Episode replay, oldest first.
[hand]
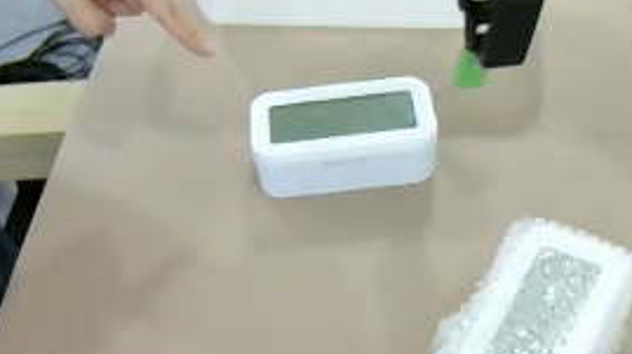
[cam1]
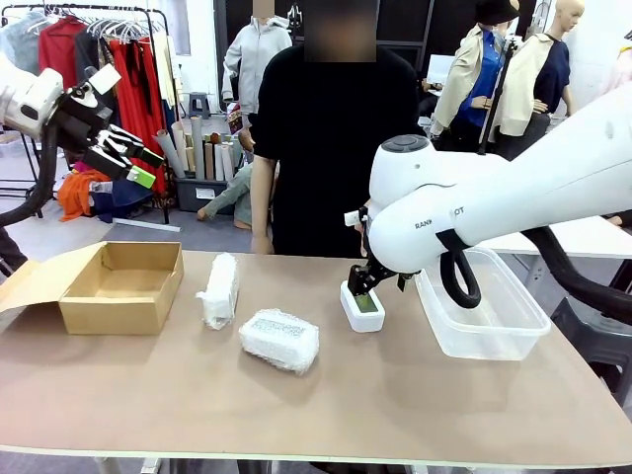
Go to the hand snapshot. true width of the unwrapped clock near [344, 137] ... 0.08 m
